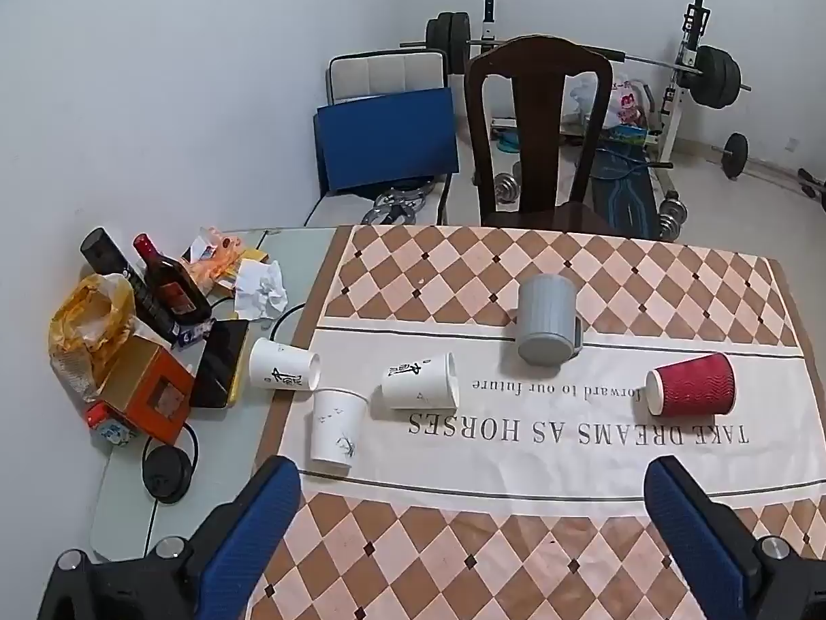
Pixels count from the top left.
In terms of distance to the camera, which is greater: the dark wooden chair near 538,133 or the checkered tablecloth near 535,563?
=> The dark wooden chair is farther.
Depth estimate for the red ribbed paper cup near 693,383, please.
=> Depth: 48.2 cm.
What's the distance to the white paper cup near 421,380 from the camera position?
=> I'd say 50.8 cm.
What width must the gripper clear to close on the grey mug near 547,319?
=> Something like 9.0 cm.
Which is the more faraway one, the orange box near 150,389 or the barbell rack near 692,72?
=> The barbell rack is further.
Okay, and how long is the grey mug near 547,319?
=> Looks like 13.0 cm.
Range to the grey mug near 547,319?
=> Its depth is about 53.4 cm.
